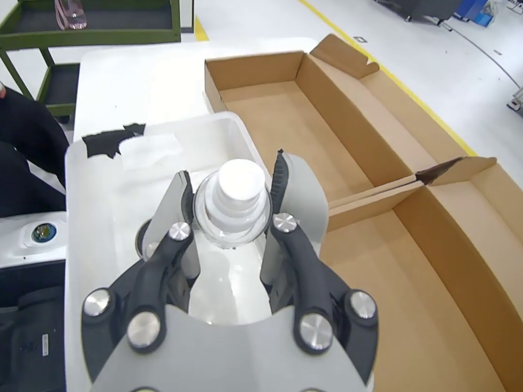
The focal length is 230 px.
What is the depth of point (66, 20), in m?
0.86
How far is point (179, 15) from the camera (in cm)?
85.3
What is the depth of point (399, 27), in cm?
240.0
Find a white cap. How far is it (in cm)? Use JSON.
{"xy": [236, 194], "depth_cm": 9.6}
